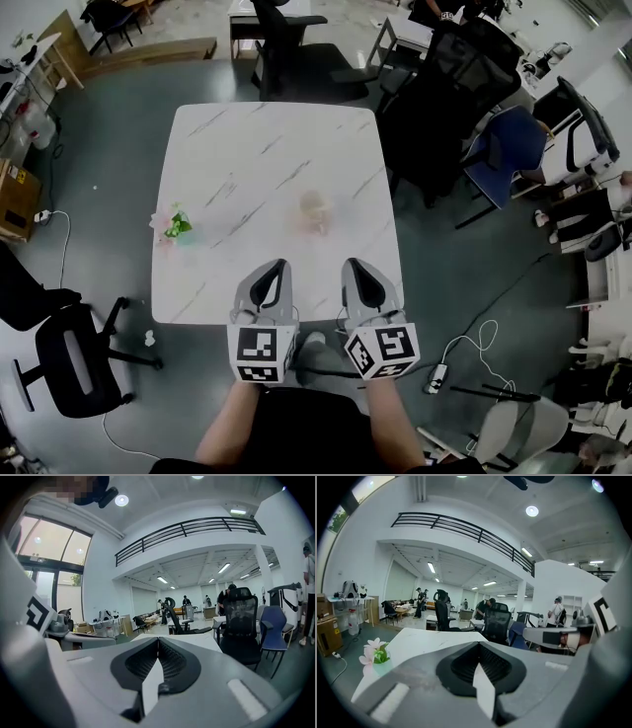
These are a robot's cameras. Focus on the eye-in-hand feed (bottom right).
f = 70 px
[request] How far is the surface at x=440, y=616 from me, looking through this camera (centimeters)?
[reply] 92.5 cm
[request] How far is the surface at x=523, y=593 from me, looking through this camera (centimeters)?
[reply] 256.7 cm
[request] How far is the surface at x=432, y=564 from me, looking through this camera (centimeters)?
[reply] 239.7 cm
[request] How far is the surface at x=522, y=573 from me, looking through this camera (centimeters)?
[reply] 242.3 cm
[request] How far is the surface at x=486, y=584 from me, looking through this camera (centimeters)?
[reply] 385.4 cm
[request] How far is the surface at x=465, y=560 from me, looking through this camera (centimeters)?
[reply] 238.6 cm
